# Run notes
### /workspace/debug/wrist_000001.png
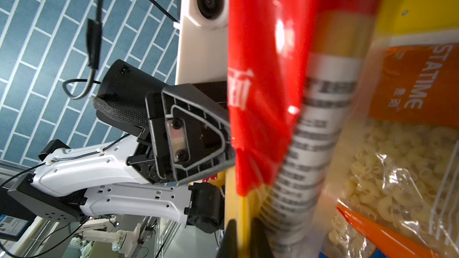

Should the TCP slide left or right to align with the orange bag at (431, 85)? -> Right.
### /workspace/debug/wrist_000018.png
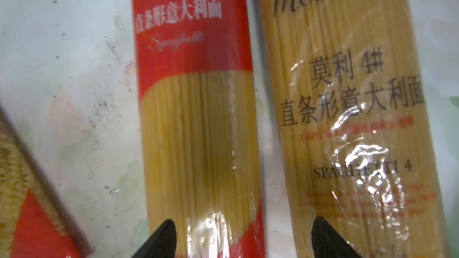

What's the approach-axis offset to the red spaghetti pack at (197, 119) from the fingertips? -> Around 4.1cm.
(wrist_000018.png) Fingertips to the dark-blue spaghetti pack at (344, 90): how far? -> Around 8.5cm.
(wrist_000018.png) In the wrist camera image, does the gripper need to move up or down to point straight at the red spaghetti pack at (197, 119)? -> Up.
